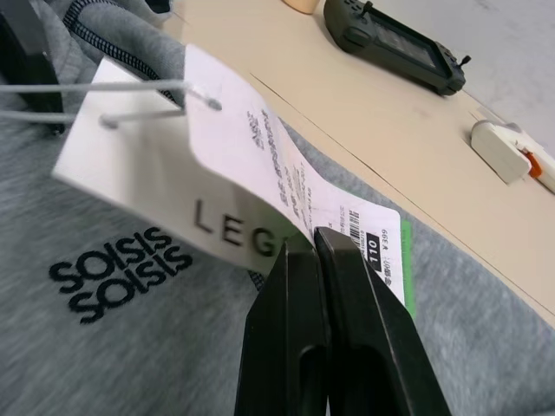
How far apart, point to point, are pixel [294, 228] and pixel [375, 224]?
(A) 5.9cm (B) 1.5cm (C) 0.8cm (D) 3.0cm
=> A
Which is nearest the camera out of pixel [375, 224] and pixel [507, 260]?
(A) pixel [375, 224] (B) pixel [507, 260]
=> A
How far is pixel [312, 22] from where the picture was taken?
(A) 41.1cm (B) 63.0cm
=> A
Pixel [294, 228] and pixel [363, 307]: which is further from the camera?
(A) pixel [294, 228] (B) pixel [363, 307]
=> A
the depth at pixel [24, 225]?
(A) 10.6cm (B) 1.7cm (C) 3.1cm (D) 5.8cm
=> A
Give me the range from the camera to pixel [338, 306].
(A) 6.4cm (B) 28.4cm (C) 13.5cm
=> A
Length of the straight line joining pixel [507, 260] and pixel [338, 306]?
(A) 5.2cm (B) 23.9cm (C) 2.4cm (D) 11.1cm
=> B
